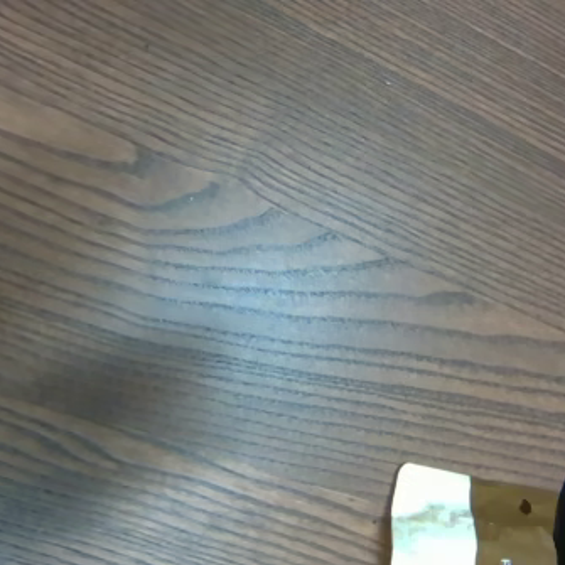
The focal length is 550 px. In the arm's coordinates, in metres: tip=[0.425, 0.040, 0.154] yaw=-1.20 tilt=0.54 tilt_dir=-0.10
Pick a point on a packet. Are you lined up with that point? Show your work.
Packet: at (471, 523)
Going straight down, the gripper lands at: (163, 382)
Error right in the image ≈ 0.156 m
Error up in the image ≈ -0.076 m
Image right, in the arm's axes = (cos(yaw), sin(yaw)) = (cos(-1.20), sin(-1.20)) = (0.362, -0.932)
Image up, in the arm's axes = (-sin(yaw), cos(yaw)) = (0.932, 0.362)
Move = error right × image right + error up × image up = 0.156 × (0.362, -0.932) + (-0.076) × (0.932, 0.362) = (-0.014, -0.173) m
Target = tip + move = (0.425, 0.040) + (-0.014, -0.173) = (0.411, -0.133) m
Length of the move = √((-0.014)² + (-0.173)²) = 0.174 m
Lined up (within 0.02 m)? 0.174 ≥ 0.02, so no
